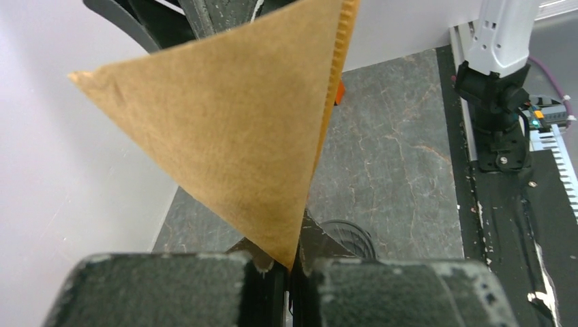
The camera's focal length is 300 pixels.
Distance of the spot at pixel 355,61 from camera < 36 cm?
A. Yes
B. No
B. No
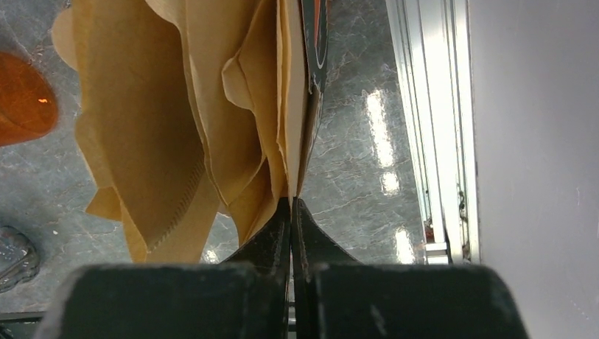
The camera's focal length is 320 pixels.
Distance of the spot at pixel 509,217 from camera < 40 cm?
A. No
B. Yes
B. Yes
